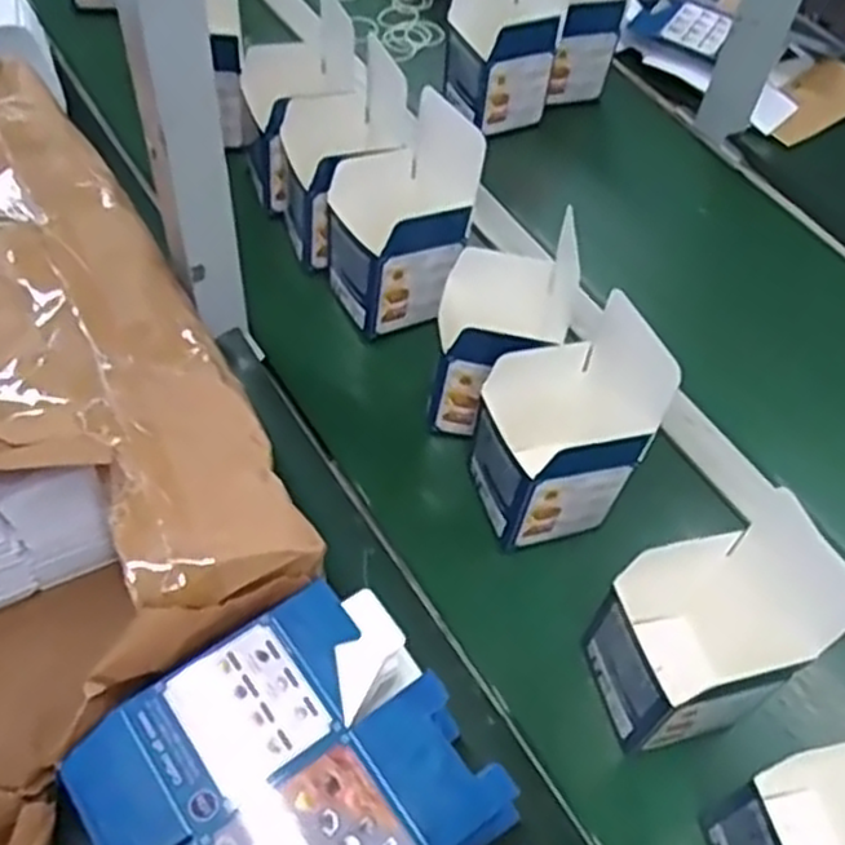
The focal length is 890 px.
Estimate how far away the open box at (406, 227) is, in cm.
72.8
